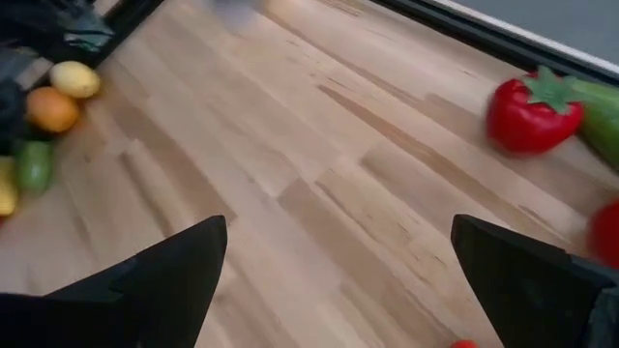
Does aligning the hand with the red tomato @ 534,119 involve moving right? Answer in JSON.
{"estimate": true}

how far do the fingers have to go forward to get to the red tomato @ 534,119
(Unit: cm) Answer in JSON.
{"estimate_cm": 14.8}

